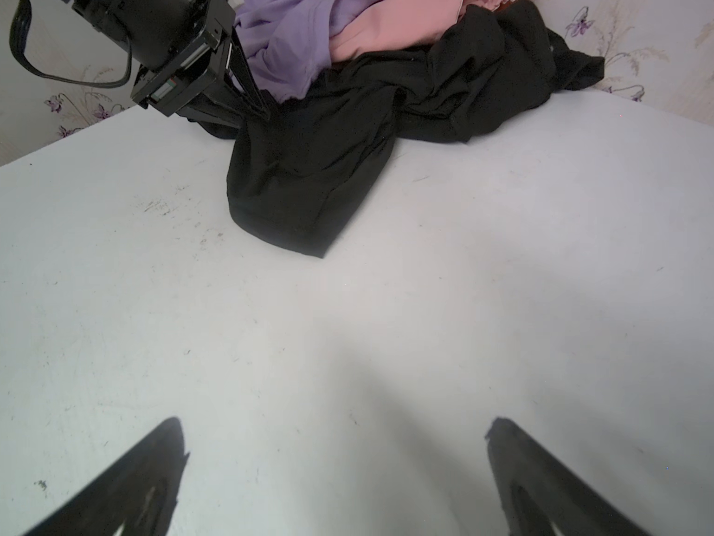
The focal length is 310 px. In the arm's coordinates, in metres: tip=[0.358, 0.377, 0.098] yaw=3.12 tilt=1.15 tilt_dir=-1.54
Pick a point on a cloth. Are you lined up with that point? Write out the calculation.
Cloth: pixel (317, 173)
Going straight down, the gripper lands at: (349, 471)
Gap right in the picture ~ -0.019 m
Gap up in the picture ~ 0.212 m
Picture right, in the arm's axes = (cos(yaw), sin(yaw)) = (cos(3.12), sin(3.12)) = (-1.000, 0.022)
Picture up, in the arm's axes = (-sin(yaw), cos(yaw)) = (-0.022, -1.000)
Move = gap right * picture right + gap up * picture up = -0.019 * (-1.000, 0.022) + 0.212 * (-0.022, -1.000) = (0.014, -0.212) m
Goal = tip + move = (0.358, 0.377) + (0.014, -0.212) = (0.372, 0.165) m
Distance to move = sqrt(0.014**2 + (-0.212)**2) = 0.212 m
Lined up (within 0.02 m)? 0.212 >= 0.02, so no
